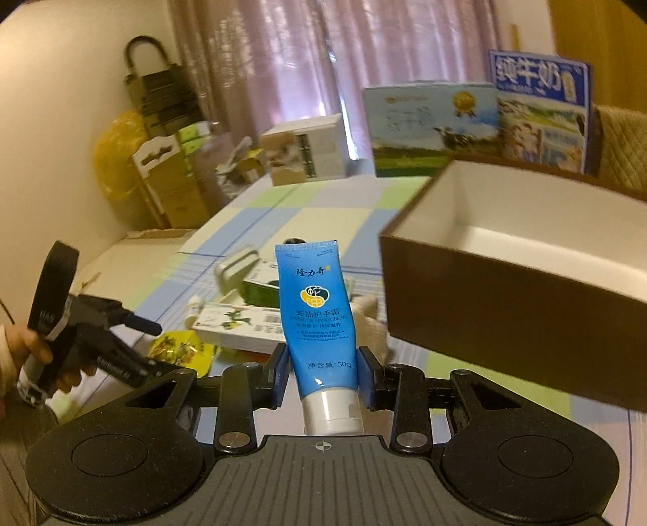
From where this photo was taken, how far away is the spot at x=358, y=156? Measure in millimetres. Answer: 1544 millimetres
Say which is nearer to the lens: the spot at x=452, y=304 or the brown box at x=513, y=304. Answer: the brown box at x=513, y=304
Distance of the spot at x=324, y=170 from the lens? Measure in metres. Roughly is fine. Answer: 0.66 metres
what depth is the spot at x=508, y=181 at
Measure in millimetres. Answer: 341 millimetres
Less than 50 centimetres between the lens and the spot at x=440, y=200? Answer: yes
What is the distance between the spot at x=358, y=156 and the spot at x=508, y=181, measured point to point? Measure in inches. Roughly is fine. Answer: 52 inches
